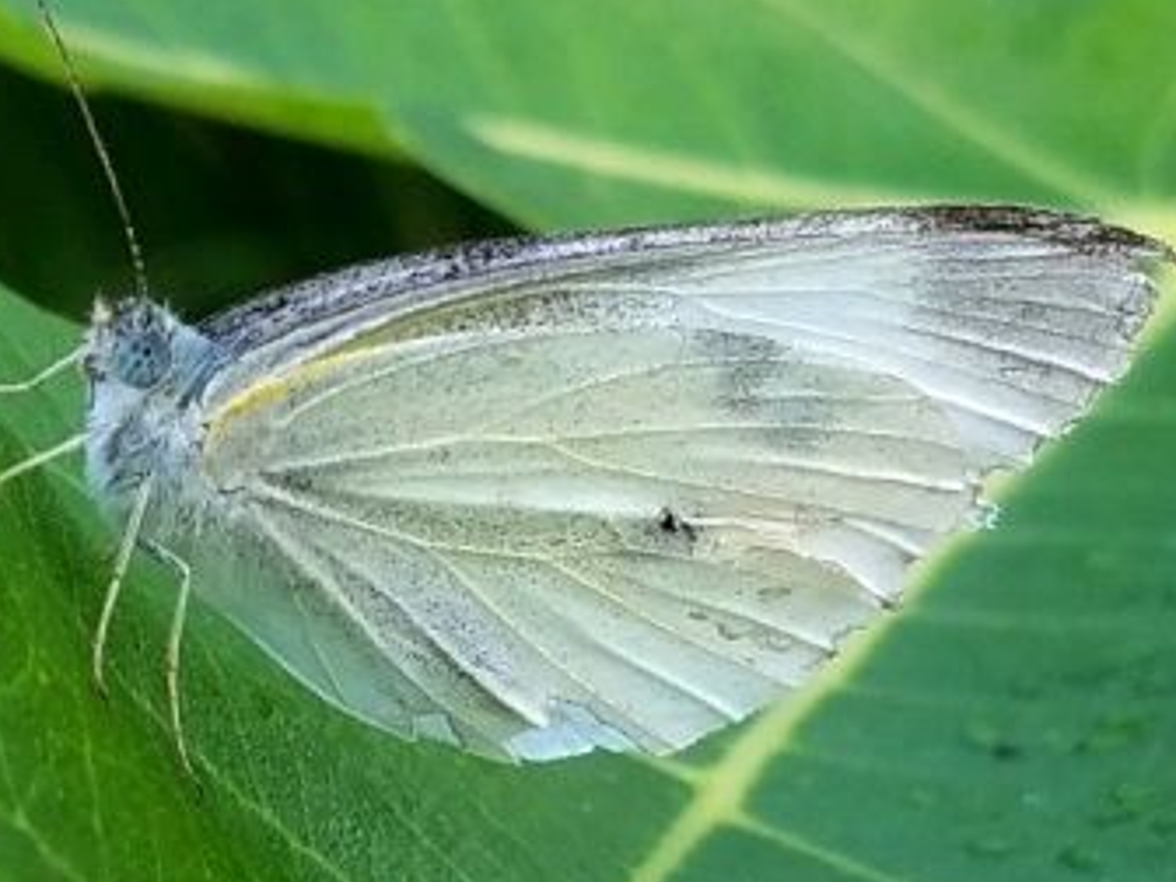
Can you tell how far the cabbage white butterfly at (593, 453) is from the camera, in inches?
approx. 4.8 in
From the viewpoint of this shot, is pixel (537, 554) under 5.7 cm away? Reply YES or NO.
NO
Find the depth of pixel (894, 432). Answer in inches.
approx. 4.7 in
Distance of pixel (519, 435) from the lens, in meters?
approx. 0.119 m
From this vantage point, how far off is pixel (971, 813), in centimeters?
approx. 10.2 cm
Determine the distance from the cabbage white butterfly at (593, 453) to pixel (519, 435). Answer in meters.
approx. 0.003 m
